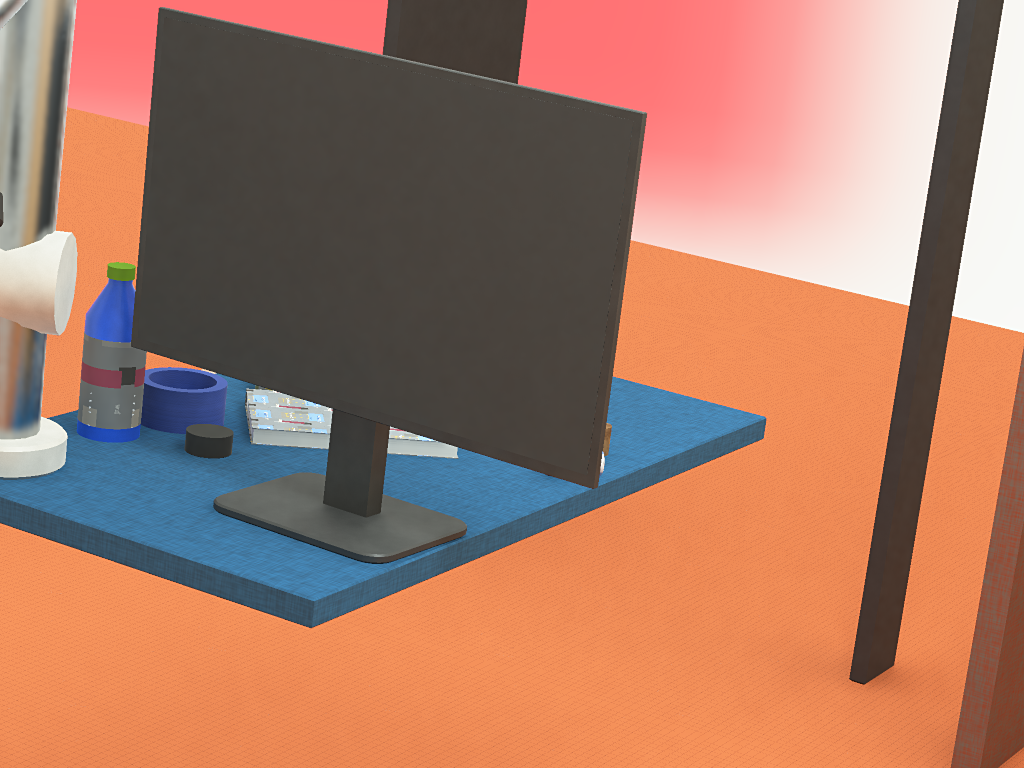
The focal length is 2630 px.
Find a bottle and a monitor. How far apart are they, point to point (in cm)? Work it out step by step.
Bottle: pixel (111, 363), depth: about 280.9 cm
Monitor: pixel (384, 262), depth: about 258.1 cm
Difference in the image plane: about 31.8 cm
Depth difference = 280.9 - 258.1 = 22.8 cm
Distance = sqrt(difference in the image plane^2 + depth difference^2) = sqrt(31.8^2 + 22.8^2) = 39.1 cm
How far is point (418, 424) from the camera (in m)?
2.59
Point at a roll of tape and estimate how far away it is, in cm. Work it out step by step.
Position in the image: (182, 399)
Edge pixels: (143, 397), (225, 404)
Size in pixels = sqrt((225 - 143)^2 + (404 - 397)^2) = 82 px
Actual size: about 9.0 cm
Distance from the camera = focal length * actual size / size in pixels = 2630 * 9.0 / 82 = 288.7 cm
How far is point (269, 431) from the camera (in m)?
2.89
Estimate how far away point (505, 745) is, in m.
4.07
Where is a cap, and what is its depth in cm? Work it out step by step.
Position in the image: (209, 441)
Edge pixels: (185, 438), (232, 443)
Size in pixels = sqrt((232 - 185)^2 + (443 - 438)^2) = 47 px
Actual size: about 5.0 cm
Distance from the camera = focal length * actual size / size in pixels = 2630 * 5.0 / 47 = 279.8 cm
